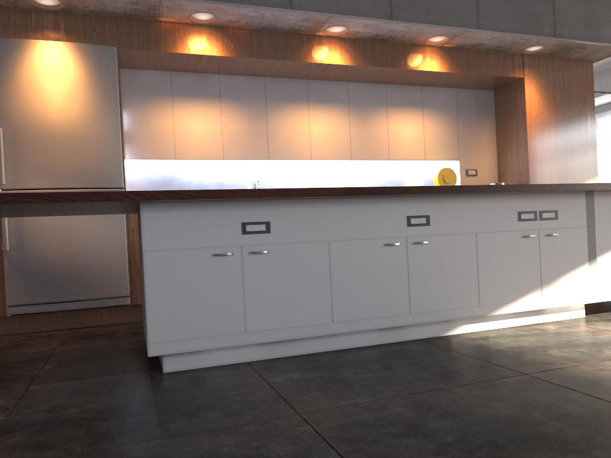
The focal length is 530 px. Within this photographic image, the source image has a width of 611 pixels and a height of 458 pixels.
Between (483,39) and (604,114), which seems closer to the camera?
(483,39)

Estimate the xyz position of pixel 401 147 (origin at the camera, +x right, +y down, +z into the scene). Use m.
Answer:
(0.88, -1.11, 6.28)

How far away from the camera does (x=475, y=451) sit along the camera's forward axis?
1.63 m

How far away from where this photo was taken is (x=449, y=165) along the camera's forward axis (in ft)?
22.2

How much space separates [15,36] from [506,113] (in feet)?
17.3

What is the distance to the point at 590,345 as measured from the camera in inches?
117

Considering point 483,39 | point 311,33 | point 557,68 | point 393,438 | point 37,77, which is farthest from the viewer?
point 557,68

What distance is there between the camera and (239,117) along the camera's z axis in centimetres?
560

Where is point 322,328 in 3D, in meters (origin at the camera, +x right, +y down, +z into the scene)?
(-0.03, 0.51, 3.08)

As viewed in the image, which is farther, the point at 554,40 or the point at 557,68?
the point at 557,68

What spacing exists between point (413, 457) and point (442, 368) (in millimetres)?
1054

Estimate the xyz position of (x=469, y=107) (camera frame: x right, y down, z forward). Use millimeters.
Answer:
(1767, -1665, 6615)

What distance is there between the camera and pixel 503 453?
1610 millimetres

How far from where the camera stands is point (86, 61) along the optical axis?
178 inches

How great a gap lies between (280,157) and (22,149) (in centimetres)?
244

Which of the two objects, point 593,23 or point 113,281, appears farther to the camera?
point 593,23

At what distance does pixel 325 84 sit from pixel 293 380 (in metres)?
4.18

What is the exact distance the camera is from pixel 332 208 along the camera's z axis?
311 centimetres

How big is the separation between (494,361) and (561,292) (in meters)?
1.28

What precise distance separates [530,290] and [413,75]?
3.22m

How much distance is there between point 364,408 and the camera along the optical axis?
2093mm

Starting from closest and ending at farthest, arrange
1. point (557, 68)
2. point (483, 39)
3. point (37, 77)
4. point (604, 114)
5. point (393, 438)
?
point (393, 438), point (37, 77), point (483, 39), point (557, 68), point (604, 114)

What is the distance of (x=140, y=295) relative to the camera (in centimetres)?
472
